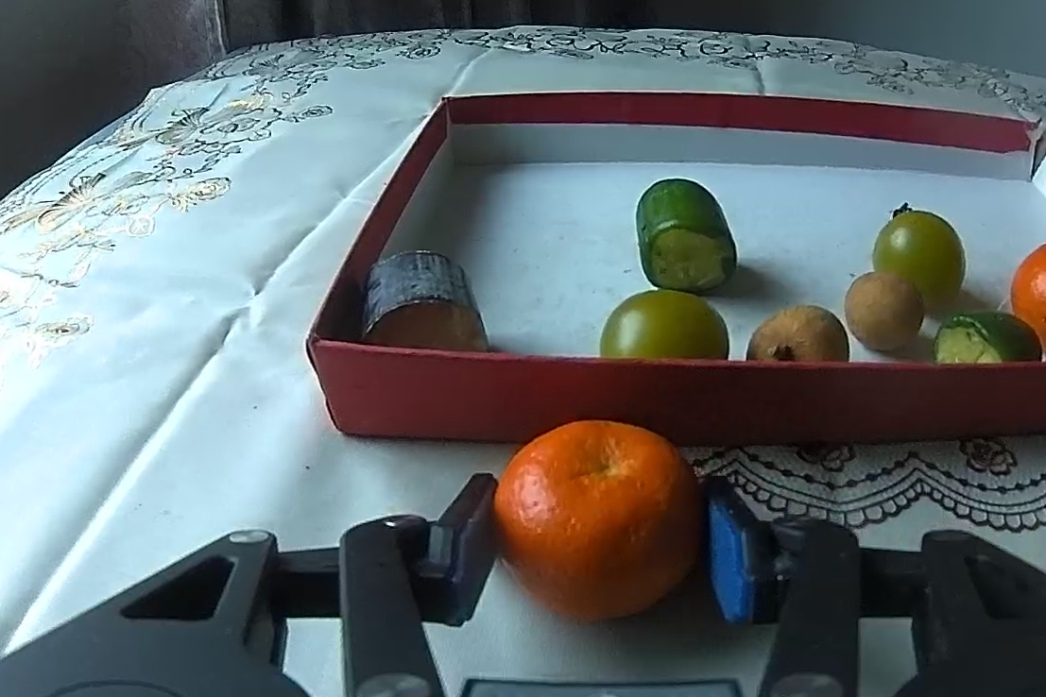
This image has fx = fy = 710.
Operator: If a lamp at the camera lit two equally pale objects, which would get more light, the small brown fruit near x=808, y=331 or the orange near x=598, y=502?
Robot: the orange
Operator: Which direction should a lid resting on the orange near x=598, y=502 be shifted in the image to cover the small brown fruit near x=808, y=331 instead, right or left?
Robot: right
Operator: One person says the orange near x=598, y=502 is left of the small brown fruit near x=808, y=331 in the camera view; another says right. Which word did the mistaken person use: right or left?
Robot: right
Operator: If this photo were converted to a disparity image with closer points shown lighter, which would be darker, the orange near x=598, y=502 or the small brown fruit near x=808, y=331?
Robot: the small brown fruit
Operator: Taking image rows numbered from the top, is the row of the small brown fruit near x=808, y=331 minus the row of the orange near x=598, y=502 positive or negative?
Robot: negative
